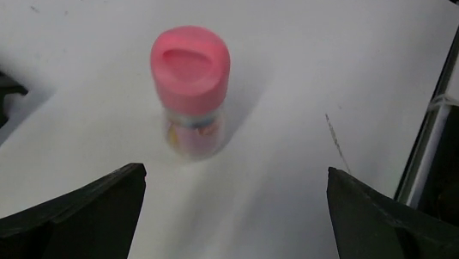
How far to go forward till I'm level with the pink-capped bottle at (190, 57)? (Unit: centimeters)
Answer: 5.6
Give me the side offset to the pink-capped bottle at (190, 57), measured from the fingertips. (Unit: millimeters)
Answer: left 23
